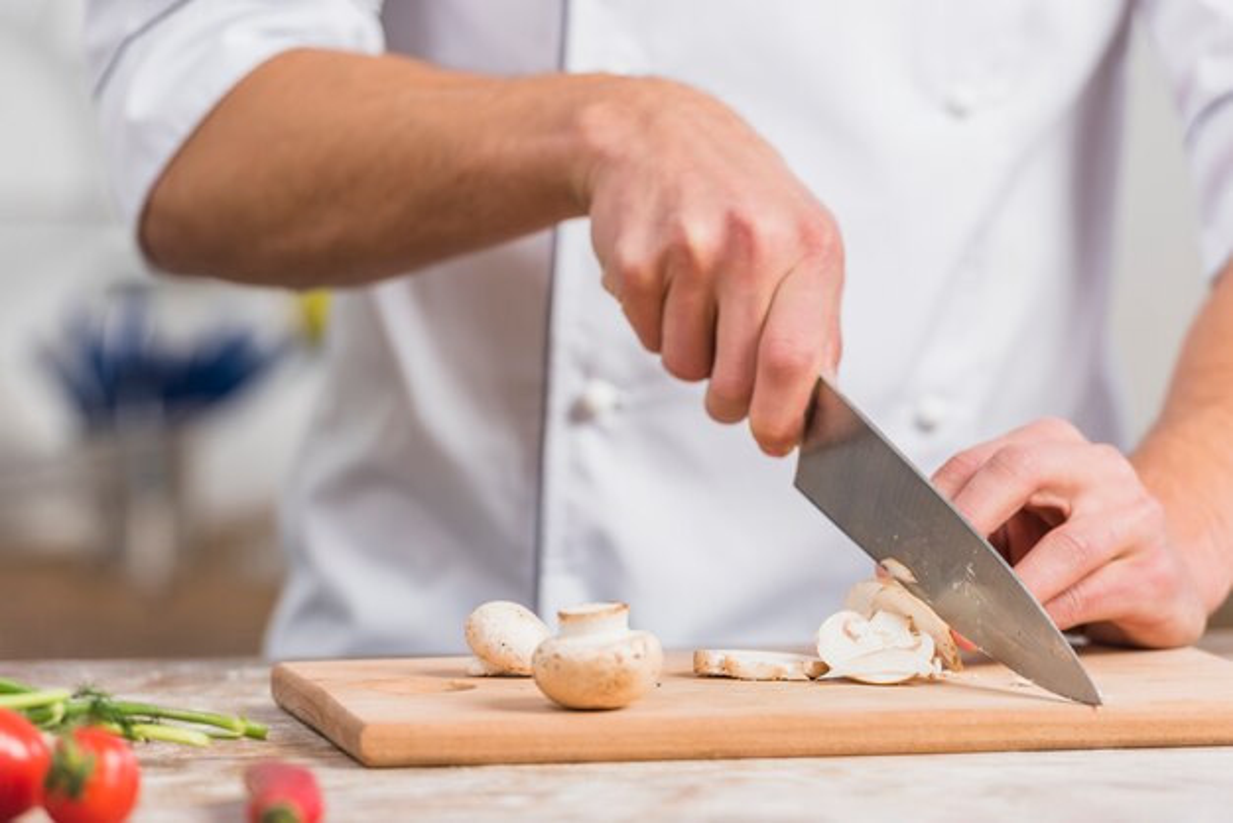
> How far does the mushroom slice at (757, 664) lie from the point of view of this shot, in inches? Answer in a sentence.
The distance between the lens and the mushroom slice at (757, 664) is 50.3 inches.
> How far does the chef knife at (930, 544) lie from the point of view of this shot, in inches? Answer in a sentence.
The distance between the lens and the chef knife at (930, 544) is 51.0 inches.
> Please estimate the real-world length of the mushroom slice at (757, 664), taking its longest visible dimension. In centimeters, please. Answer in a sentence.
A ruler laid along the mushroom slice at (757, 664) would read about 5.2 centimeters.
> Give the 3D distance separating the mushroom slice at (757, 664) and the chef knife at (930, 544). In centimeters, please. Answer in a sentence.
Measured point to point, the mushroom slice at (757, 664) and the chef knife at (930, 544) are 8.6 centimeters apart.
